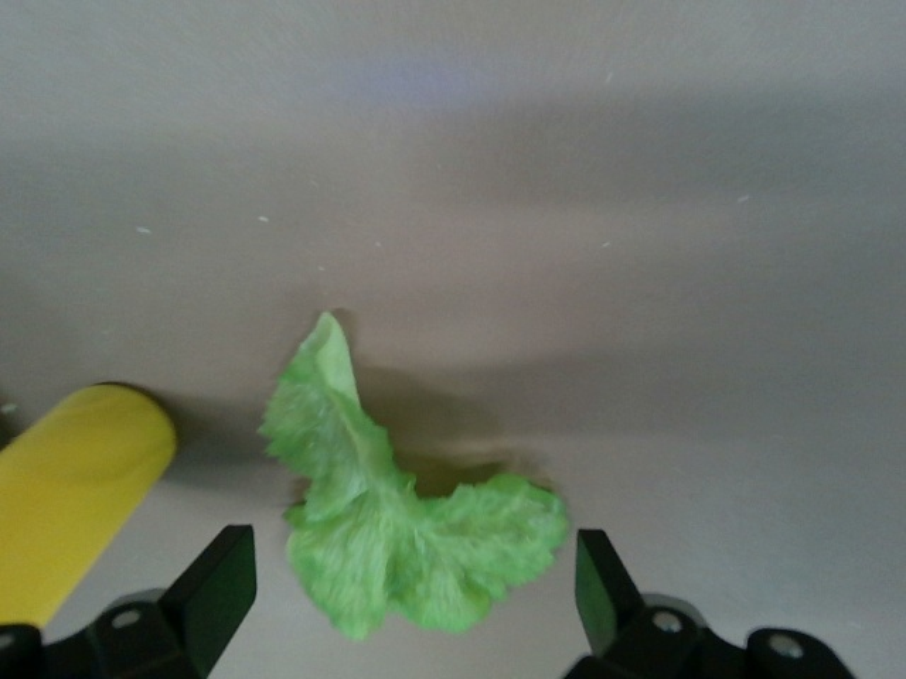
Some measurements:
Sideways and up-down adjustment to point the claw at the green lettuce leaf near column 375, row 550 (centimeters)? left by 2.4 cm and down by 4.0 cm
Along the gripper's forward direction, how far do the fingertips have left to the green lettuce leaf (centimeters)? 7.0 cm
